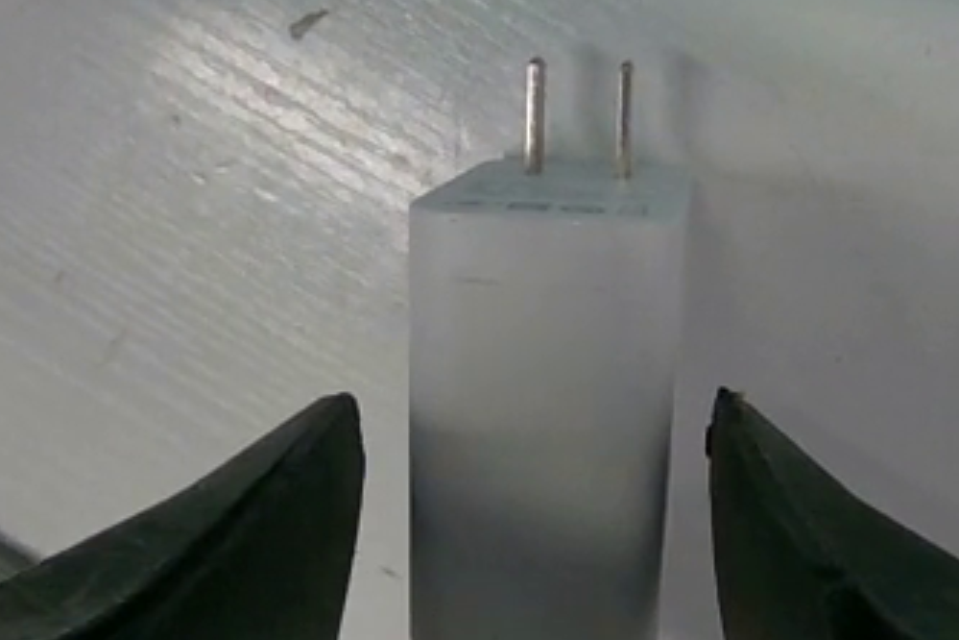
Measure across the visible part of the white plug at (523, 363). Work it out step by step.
Physical span ≈ 3.0 cm
Endpoints: (412, 355), (676, 374)
Span in the image = √((676 - 412)² + (374 - 355)²) = 265 px
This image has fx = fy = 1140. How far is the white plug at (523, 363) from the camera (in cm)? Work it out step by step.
Depth = focal length × physical span / span in the image = 1140 × 3.0 / 265 = 12.9 cm
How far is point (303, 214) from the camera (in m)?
0.184
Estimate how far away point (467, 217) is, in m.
0.124
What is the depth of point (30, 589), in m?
0.087
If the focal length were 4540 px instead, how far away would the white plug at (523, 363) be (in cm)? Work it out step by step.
Depth = focal length × physical span / span in the image = 4540 × 3.0 / 265 = 51.4 cm
